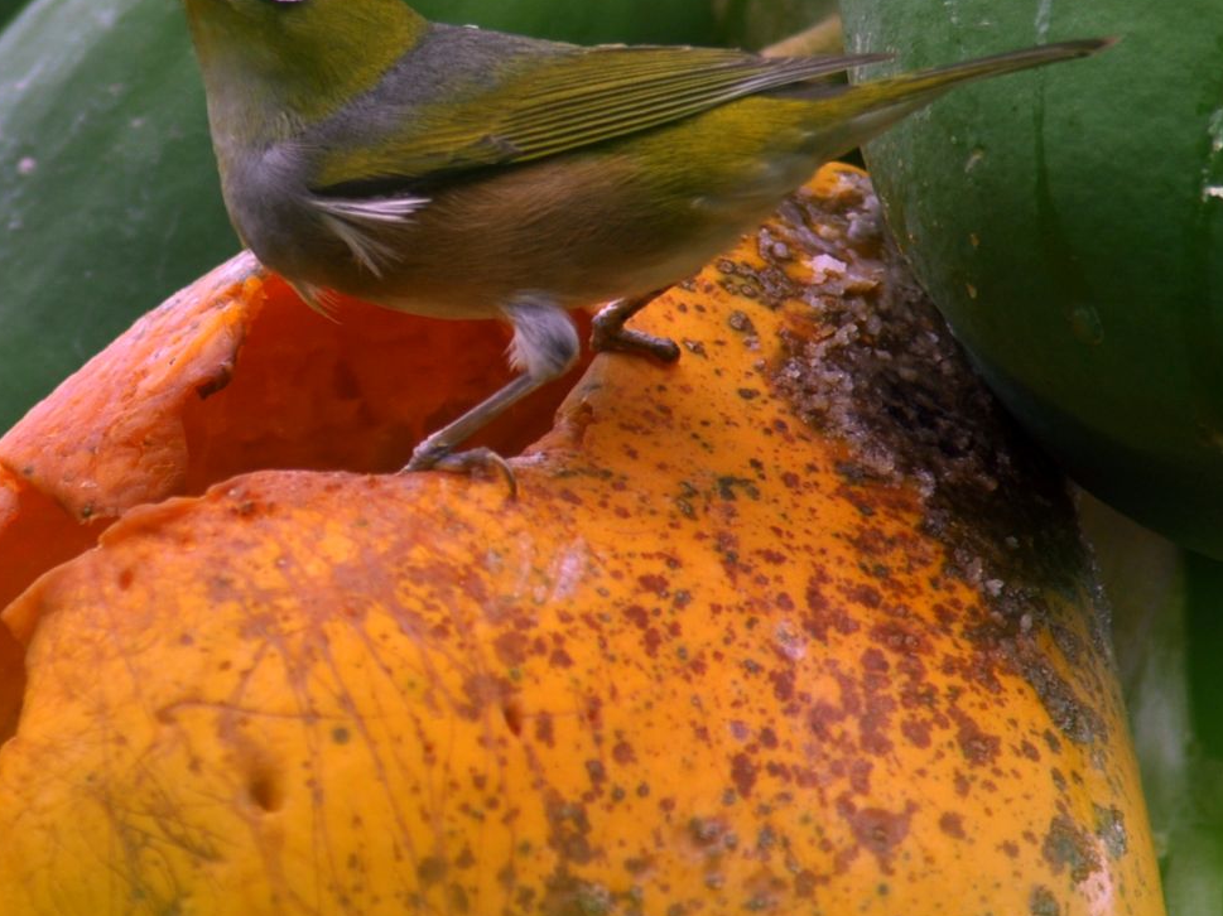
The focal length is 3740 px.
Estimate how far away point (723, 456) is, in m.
0.397
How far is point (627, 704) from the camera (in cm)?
37.1
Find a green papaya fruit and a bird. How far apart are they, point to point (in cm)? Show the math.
Green papaya fruit: at (48, 252), depth ≈ 46.3 cm
Bird: at (501, 148), depth ≈ 43.8 cm
Gap in the image plane ≈ 5.7 cm
Depth gap = 46.3 - 43.8 = 2.5 cm
Total distance = sqrt(gap in the image plane^2 + depth gap^2) = sqrt(5.7^2 + 2.5^2) = 6.2 cm
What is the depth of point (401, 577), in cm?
37.2
